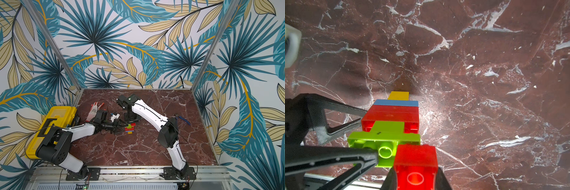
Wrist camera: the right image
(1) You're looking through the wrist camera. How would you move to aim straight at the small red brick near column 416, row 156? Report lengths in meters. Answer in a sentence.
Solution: To line the gripper up with the small red brick near column 416, row 156, it should move 0.000 metres to the right and 0.013 metres up.
